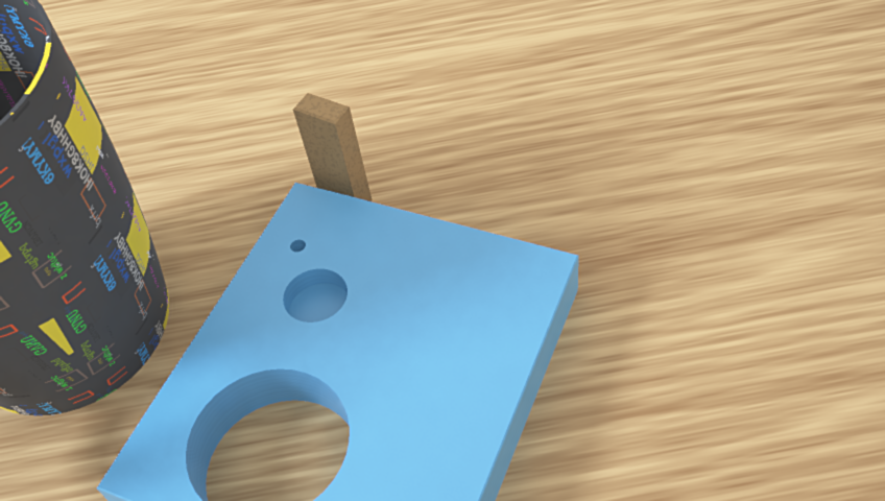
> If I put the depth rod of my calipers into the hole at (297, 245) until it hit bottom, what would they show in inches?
0.2
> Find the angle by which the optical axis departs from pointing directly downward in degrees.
38
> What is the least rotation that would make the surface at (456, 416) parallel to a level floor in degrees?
0
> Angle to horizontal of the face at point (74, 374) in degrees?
83
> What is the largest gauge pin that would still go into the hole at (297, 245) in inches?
0.2
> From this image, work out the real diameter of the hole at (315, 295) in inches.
0.9
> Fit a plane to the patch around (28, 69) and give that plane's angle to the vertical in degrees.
1
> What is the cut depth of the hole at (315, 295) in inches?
0.4
